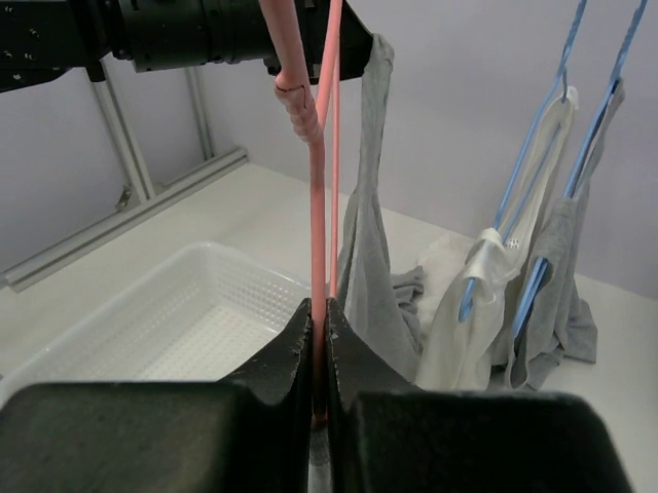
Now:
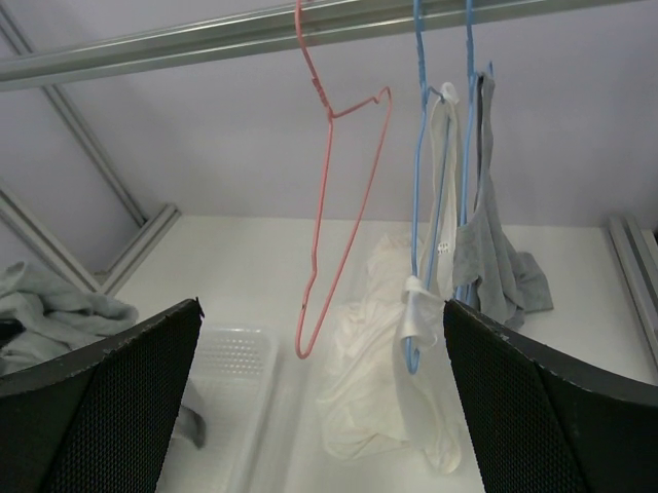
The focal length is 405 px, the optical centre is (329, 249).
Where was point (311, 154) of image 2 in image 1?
[395, 137]
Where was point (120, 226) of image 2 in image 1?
[190, 153]
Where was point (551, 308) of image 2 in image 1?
[593, 362]
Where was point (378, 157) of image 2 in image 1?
[462, 159]
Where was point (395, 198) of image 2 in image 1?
[462, 207]
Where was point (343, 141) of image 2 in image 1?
[433, 132]
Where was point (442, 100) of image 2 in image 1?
[563, 98]
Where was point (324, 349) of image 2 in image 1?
hidden
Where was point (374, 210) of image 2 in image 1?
[437, 213]
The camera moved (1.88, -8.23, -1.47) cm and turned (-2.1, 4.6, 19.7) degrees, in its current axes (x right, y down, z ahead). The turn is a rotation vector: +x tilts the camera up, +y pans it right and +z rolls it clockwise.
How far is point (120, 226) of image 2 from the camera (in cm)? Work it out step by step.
Same point in image 1: (190, 153)
Lens distortion: small
Without the rotation = (190, 153) rotated by (2.1, -4.6, -19.7) degrees = (124, 194)
Parallax in y = 194 - 226 = -32 px
Pixels from centre = 194 - 249 = -55 px
Depth = (focal length × move down - pixels from centre × move ahead) / parallax = (405 × (-8.23) - (-55) × (-1.47)) / (-32) = (-3333.15 - 80.85) / (-32) = -3414 / (-32) = 106.7 cm
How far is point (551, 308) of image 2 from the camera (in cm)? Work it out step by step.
Same point in image 1: (593, 362)
Lens distortion: small
Without the rotation = (593, 362) rotated by (2.1, -4.6, -19.7) degrees = (567, 257)
Parallax in y = 257 - 308 = -51 px
Pixels from centre = 257 - 249 = 8 px
Depth = (focal length × move down - pixels from centre × move ahead) / parallax = (405 × (-8.23) - 8 × (-1.47)) / (-51) = (-3333.15 - (-11.76)) / (-51) = -3321.39 / (-51) = 65.1 cm
